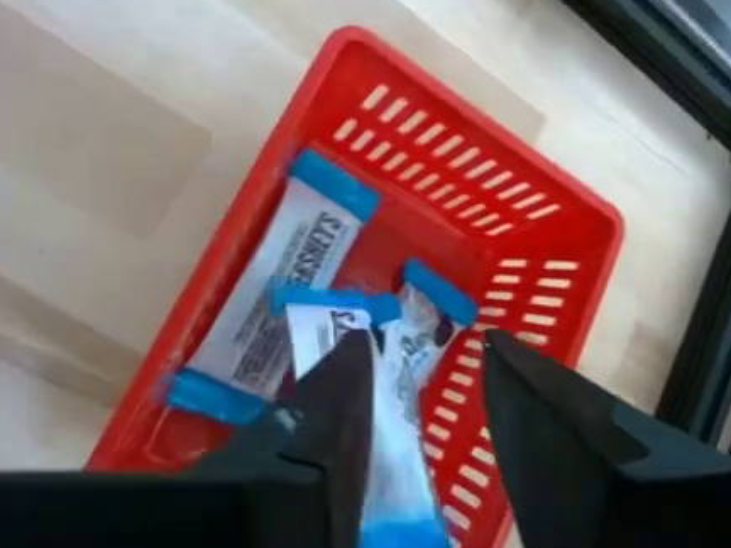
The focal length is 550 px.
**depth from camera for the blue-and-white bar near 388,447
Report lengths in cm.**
About 17.3 cm.

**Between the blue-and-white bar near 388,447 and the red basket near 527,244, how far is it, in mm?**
Roughly 92 mm.

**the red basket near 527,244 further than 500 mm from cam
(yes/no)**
no

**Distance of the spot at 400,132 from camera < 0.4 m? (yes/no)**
yes

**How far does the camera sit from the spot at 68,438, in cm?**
The depth is 17.7 cm.

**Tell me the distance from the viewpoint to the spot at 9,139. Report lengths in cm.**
It's about 17.3 cm away.

